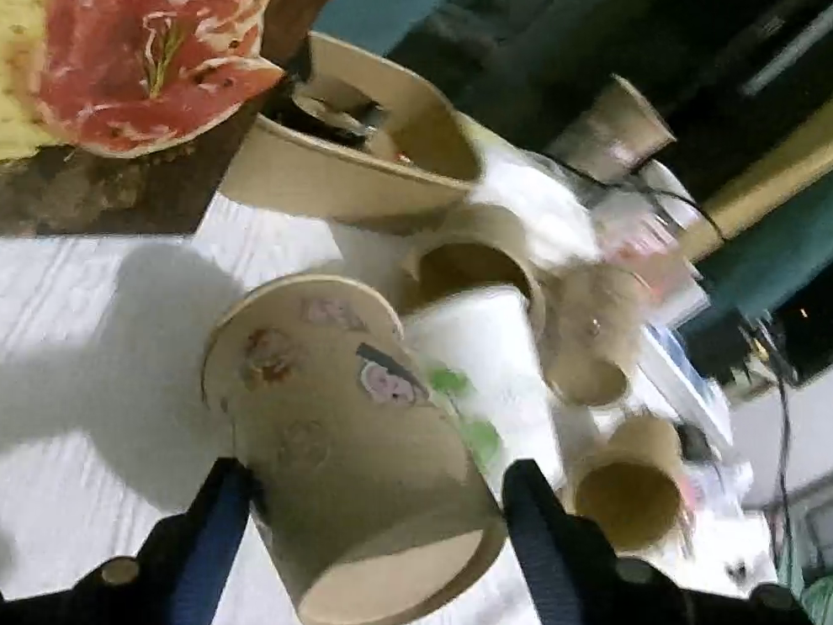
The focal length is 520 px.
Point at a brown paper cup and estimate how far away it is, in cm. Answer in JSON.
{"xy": [376, 518], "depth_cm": 9.4}
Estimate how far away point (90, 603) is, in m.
0.064
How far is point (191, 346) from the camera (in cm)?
20.1
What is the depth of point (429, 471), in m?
0.101
